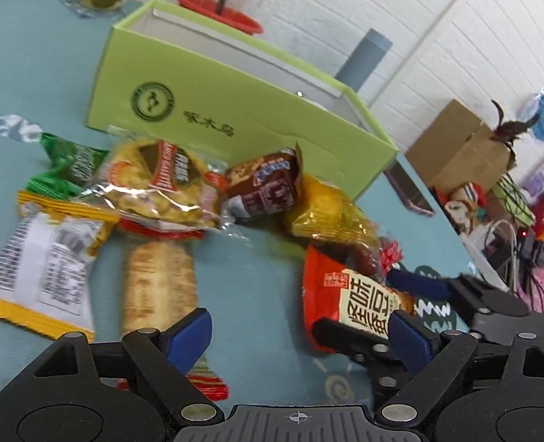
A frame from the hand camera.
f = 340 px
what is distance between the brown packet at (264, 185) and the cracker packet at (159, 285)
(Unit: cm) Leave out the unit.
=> 11.2
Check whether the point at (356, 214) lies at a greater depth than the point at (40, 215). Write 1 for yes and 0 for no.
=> 1
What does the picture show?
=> A black gripper reaches toward assorted wrapped snacks on a table beside a green box.
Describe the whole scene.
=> Several wrapped snacks lie on a blue-green tabletop in front of a light green box. Black gripper fingers reach in from the bottom, with the right one near a red packet. A white brick wall and some clutter are in the background.
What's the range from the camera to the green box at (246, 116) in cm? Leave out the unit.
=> 27.6
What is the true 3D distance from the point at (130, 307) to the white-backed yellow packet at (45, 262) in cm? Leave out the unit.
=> 4.9
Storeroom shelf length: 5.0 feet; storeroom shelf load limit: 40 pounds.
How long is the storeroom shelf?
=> The storeroom shelf is 5.0 feet long.
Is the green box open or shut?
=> Open at the top
